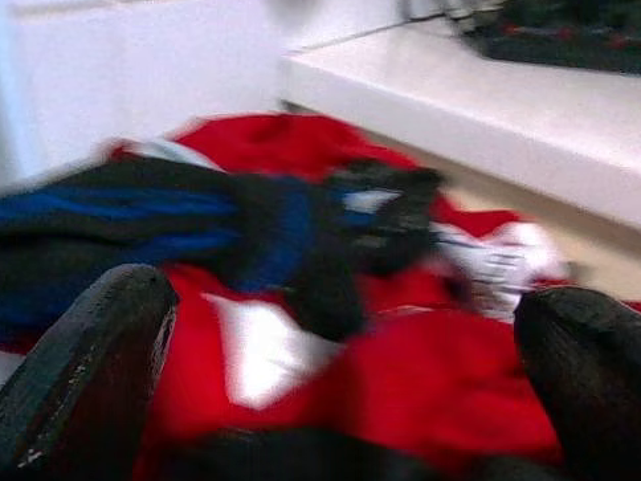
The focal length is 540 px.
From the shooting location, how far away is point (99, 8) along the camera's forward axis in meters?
0.27

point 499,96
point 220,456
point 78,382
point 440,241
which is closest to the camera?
point 78,382

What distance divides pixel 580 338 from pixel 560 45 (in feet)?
1.52

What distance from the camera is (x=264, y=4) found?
0.37 metres

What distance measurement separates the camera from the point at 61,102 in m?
0.27

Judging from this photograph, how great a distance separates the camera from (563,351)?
0.09 meters

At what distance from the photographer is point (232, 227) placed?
7.54 inches

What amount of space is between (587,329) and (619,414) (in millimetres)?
12

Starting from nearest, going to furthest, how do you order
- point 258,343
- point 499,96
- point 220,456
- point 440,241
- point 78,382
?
point 78,382 < point 220,456 < point 258,343 < point 440,241 < point 499,96

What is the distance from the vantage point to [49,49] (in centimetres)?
25.1

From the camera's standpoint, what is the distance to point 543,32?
481mm

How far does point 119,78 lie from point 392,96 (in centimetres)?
18.8

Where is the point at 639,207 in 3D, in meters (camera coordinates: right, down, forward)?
(0.182, -0.019, 0.314)

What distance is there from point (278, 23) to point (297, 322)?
273 millimetres

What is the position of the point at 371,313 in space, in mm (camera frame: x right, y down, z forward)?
(18, 26, 193)

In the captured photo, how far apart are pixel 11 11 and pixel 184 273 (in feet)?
0.49

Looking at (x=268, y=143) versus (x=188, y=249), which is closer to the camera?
(x=188, y=249)

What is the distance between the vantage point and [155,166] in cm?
19.2

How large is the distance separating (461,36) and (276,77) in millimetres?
208

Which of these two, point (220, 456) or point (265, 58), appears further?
point (265, 58)

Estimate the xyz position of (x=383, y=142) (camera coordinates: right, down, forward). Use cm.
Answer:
(4.6, -7.2, 40.0)

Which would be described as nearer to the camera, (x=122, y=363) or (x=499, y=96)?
(x=122, y=363)

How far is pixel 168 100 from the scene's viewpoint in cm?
32.9
